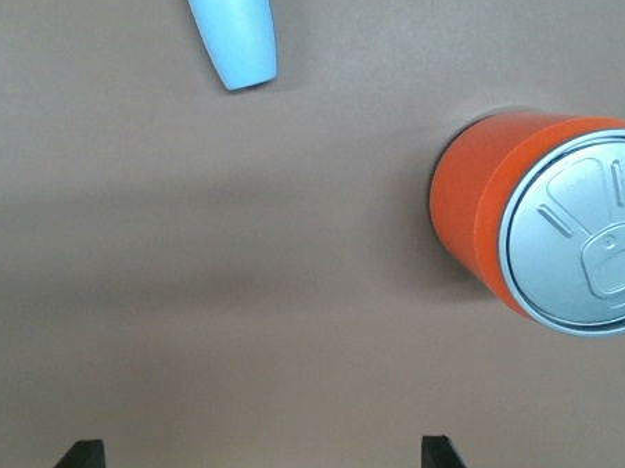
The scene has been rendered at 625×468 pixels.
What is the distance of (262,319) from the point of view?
2.131 ft

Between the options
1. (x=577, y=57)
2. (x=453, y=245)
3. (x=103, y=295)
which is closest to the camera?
(x=453, y=245)

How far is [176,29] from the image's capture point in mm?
572

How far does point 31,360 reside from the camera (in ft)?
2.163

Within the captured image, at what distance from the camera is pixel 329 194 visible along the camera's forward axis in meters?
0.615

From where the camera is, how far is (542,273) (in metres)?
0.422

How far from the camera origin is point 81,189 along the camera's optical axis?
60.9cm

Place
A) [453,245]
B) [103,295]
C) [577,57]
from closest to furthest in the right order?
1. [453,245]
2. [577,57]
3. [103,295]

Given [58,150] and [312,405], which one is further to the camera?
[312,405]

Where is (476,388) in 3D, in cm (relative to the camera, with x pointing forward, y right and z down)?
(67.4, 20.6, 19.5)

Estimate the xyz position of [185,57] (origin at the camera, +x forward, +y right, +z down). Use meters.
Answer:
(0.579, -0.138, -0.190)

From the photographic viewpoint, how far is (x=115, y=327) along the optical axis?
0.650 m

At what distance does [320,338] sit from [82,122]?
0.372 m

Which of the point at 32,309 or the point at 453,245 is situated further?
the point at 32,309

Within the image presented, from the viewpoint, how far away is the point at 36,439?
68.6 cm

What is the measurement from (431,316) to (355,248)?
127 mm

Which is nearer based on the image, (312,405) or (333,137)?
(333,137)

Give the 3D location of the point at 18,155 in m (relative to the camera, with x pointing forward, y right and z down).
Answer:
(0.598, -0.333, -0.089)

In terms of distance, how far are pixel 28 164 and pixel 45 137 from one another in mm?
37

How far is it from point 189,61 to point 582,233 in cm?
42.2

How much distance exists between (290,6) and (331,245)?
26.5 centimetres

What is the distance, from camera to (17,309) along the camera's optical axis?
0.643 meters

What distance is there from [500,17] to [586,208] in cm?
26.4
